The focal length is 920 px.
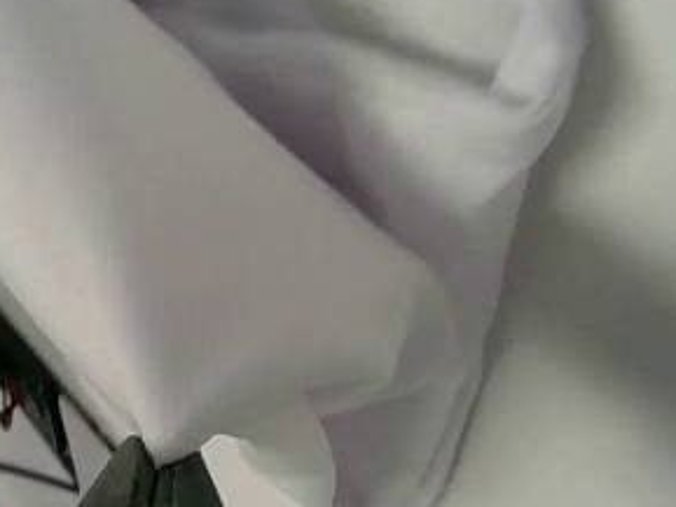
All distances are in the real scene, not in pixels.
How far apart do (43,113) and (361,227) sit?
66 millimetres

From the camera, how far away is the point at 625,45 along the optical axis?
17.1 centimetres

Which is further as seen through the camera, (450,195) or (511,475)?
(511,475)

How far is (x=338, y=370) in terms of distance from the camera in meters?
0.172

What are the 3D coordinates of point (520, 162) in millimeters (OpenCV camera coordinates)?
(34, -17, 186)

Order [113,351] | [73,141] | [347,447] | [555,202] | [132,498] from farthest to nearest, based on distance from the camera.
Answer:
[347,447] → [555,202] → [73,141] → [113,351] → [132,498]

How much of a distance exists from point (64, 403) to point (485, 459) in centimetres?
38.0

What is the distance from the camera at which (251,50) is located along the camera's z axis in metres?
0.231

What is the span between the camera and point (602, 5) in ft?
0.563

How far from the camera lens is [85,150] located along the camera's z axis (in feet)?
0.554

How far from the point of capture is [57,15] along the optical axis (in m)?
0.187

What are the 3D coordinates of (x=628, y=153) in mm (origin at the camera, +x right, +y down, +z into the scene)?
(52, -18, 178)

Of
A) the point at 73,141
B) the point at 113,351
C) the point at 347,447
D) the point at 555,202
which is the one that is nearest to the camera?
the point at 113,351

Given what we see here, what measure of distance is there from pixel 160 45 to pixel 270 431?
8.4 centimetres

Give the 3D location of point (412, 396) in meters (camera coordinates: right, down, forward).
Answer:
(0.017, 0.034, 0.221)

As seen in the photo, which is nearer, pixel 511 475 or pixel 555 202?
pixel 555 202

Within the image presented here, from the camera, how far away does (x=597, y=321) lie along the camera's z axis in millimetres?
199

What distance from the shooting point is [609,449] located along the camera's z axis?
210 mm

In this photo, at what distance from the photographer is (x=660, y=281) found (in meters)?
0.183

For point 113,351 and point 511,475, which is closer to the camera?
point 113,351

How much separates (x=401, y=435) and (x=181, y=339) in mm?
98
